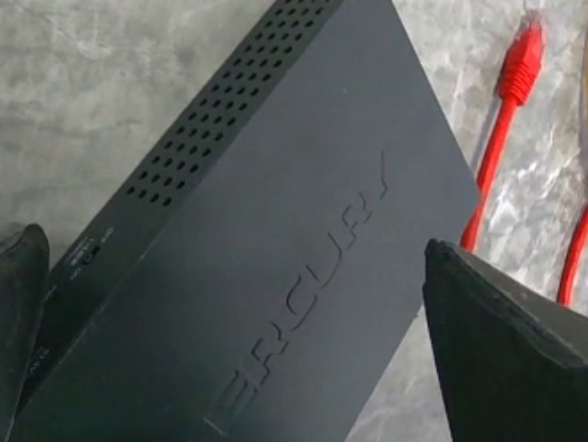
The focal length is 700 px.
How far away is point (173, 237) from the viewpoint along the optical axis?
5.89 inches

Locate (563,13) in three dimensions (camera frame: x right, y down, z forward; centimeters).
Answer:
(12.6, -9.7, 32.3)

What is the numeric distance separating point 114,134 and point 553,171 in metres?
0.244

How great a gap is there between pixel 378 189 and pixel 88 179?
79mm

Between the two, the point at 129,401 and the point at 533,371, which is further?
the point at 129,401

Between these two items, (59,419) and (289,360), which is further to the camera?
(289,360)

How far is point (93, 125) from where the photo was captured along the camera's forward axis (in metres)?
0.160

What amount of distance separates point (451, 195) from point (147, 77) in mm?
104

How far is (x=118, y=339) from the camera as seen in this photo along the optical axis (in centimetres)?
14.4

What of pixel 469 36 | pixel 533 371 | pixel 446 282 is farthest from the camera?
pixel 469 36

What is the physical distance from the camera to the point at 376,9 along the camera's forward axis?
183 mm

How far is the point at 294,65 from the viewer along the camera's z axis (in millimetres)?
167

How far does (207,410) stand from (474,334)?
7.3 cm

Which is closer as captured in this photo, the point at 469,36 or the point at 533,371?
the point at 533,371

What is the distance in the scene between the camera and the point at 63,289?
5.98 inches

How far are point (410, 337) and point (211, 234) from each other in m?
0.141

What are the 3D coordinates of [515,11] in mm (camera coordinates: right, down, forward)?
(93, -88, 291)

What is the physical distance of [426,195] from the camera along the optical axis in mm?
211

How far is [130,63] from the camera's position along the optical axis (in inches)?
6.47

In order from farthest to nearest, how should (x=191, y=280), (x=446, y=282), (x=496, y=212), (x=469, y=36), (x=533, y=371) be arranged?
1. (x=496, y=212)
2. (x=469, y=36)
3. (x=191, y=280)
4. (x=446, y=282)
5. (x=533, y=371)

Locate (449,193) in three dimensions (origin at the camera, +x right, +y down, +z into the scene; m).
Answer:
(0.048, -0.009, 0.219)

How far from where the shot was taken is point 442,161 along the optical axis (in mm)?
214

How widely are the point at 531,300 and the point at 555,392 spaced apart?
0.026 meters
